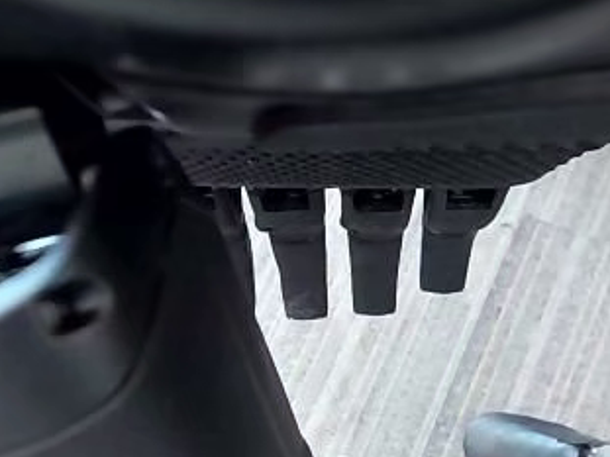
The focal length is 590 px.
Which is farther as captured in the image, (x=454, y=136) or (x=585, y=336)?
(x=585, y=336)

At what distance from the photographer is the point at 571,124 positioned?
0.231ft

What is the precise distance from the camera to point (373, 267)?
0.158 meters

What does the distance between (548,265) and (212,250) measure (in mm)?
583

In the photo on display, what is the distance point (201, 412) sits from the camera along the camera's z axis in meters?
0.067

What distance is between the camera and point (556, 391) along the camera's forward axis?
0.562 m

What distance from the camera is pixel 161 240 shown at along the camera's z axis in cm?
6.6

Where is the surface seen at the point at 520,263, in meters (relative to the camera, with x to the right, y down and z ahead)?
(0.224, 0.037, 0.597)

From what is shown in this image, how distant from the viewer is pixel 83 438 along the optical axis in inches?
2.29

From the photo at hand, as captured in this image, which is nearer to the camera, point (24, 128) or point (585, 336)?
point (24, 128)

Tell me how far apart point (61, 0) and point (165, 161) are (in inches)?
0.87

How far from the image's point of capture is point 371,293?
0.168 m

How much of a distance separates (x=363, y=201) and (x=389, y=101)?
6.2 centimetres

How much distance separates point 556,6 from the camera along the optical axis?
5.3 cm

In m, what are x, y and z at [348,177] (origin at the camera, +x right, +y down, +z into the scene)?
(0.006, -0.007, 0.084)

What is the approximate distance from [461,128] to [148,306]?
42mm

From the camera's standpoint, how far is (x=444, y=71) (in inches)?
2.35

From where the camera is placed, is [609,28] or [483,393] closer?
[609,28]

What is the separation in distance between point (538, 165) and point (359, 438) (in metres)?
0.571

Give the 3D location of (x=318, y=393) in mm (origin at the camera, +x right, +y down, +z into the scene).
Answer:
(15, 176, 630)

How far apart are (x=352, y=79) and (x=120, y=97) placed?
0.023 metres
